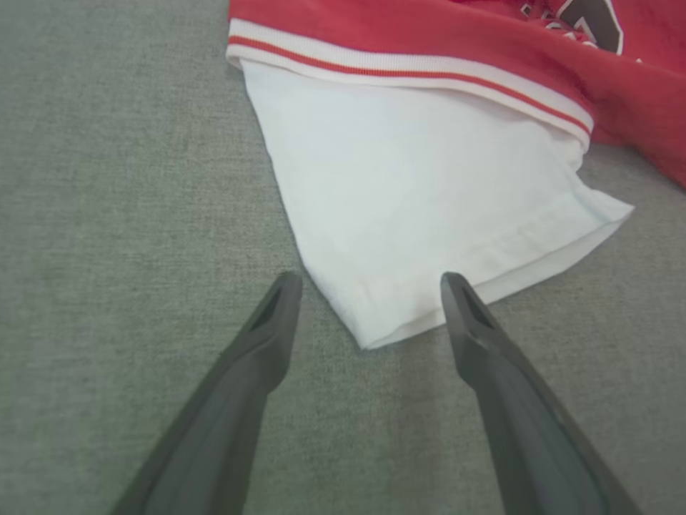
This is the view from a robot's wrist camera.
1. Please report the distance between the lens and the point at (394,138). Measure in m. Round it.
0.14m.
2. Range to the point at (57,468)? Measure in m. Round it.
0.08m.
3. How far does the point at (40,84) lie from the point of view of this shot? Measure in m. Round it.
0.13m.
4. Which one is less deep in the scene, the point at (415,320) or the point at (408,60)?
The point at (415,320).
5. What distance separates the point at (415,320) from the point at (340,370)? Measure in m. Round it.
0.03m.
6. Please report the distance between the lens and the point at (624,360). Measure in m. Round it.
0.12m.
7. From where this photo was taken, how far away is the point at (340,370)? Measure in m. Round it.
0.10m.
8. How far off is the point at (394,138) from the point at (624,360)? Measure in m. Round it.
0.13m.
